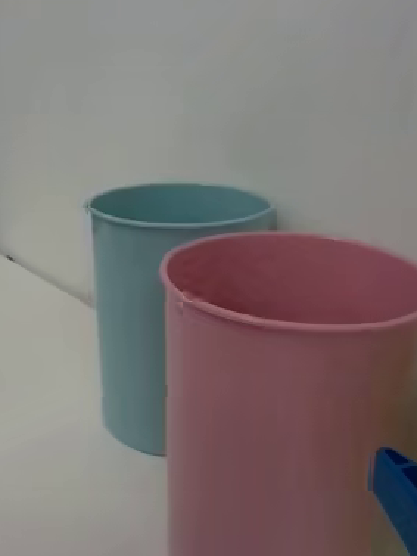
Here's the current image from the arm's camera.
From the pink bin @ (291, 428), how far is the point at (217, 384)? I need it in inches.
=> Estimated: 1.8 inches.
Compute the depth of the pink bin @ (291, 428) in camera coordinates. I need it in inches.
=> Somewhere near 12.0 inches.
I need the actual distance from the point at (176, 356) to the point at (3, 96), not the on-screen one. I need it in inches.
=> About 28.5 inches, straight-line.
